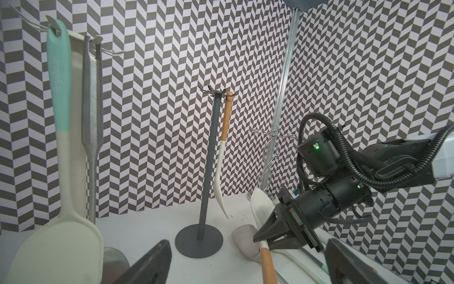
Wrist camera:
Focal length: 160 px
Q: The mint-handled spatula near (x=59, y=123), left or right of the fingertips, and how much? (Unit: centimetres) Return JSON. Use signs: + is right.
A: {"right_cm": -22.0}
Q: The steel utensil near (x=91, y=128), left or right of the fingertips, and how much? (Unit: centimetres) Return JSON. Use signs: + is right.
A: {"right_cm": -20.1}
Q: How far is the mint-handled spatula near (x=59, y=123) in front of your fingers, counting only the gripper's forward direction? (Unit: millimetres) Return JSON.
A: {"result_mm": 125}
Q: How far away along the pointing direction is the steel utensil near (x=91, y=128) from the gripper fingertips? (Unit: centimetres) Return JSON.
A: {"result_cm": 14.3}
